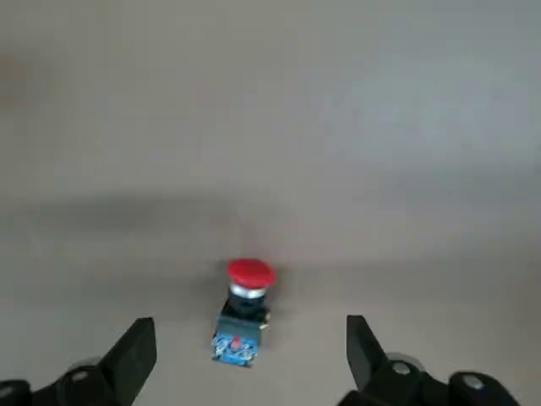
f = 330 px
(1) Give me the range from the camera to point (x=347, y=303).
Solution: In camera coordinates, point (x=347, y=303) has a depth of 27.3 centimeters.
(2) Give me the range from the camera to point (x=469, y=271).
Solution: In camera coordinates, point (x=469, y=271) has a depth of 26.6 centimeters.
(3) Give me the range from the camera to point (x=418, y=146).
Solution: In camera coordinates, point (x=418, y=146) has a depth of 25.5 centimeters.
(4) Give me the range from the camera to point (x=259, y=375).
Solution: In camera coordinates, point (x=259, y=375) has a depth of 28.4 centimeters.
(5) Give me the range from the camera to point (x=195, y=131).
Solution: In camera coordinates, point (x=195, y=131) has a depth of 26.1 centimeters.
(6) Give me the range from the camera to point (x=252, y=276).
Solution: In camera coordinates, point (x=252, y=276) has a depth of 24.7 centimeters.
